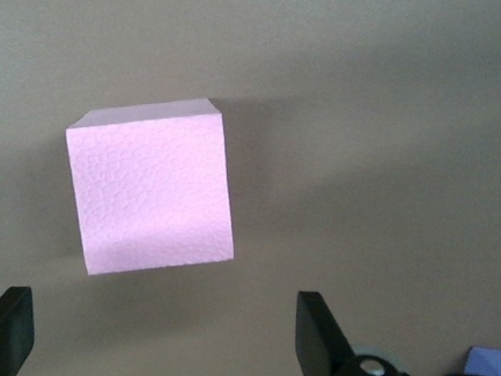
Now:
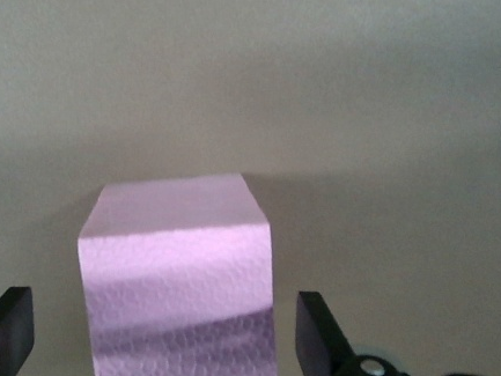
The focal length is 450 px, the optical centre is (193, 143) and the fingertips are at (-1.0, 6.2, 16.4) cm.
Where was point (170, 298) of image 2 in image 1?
[141, 178]
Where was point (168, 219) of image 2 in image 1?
[140, 116]
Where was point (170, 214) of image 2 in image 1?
[143, 114]
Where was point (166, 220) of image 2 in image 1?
[138, 117]
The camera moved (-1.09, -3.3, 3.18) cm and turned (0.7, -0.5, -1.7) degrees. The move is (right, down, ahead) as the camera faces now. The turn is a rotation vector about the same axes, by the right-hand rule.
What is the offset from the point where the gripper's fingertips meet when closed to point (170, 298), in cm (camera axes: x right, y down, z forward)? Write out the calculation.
Match in image 1: (141, 178)
Lens distortion: small
With the camera's turn undone = (141, 178) rotated by (-0.7, 0.5, 1.7) degrees = (144, 182)
Shift in y = 182 - 298 = -116 px
Pixels from centre = 182 - 143 = 39 px
Depth = (focal length · move down - pixels from centre · move ahead) / shift = (450 · (-3.3) - 39 · 3.18) / (-116) = (-1485 - 124.02) / (-116) = -1609.02 / (-116) = 13.9 cm
Right of the camera = (x - centre x) · depth / focal length = (170 - 193) · 13.9 / 450 = -0.7 cm
Down from the camera = (y - centre y) · depth / focal length = (298 - 143) · 13.9 / 450 = 4.8 cm
From the fingertips = (right, down, depth) - fingertips = (-0.7, 4.8, 13.9) - (-1.0, 6.2, 16.4) = (0.3, -1.4, -2.5) cm
Between the fingers? maybe
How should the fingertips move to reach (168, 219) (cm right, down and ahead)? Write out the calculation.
Match in image 1: (140, 116)
Lens distortion: small
With the camera's turn undone = (140, 116) rotated by (-0.7, 0.5, 1.7) degrees = (145, 120)
Shift in y = 120 - 219 = -99 px
Pixels from centre = 120 - 143 = -23 px
Depth = (focal length · move down - pixels from centre · move ahead) / shift = (450 · (-3.3) - (-23) · 3.18) / (-99) = (-1485 - (-73.14)) / (-99) = -1411.86 / (-99) = 14.3 cm
Right of the camera = (x - centre x) · depth / focal length = (168 - 193) · 14.3 / 450 = -0.8 cm
Down from the camera = (y - centre y) · depth / focal length = (219 - 143) · 14.3 / 450 = 2.4 cm
From the fingertips = (right, down, depth) - fingertips = (-0.8, 2.4, 14.3) - (-1.0, 6.2, 16.4) = (0.2, -3.8, -2.1) cm
Between the fingers? no
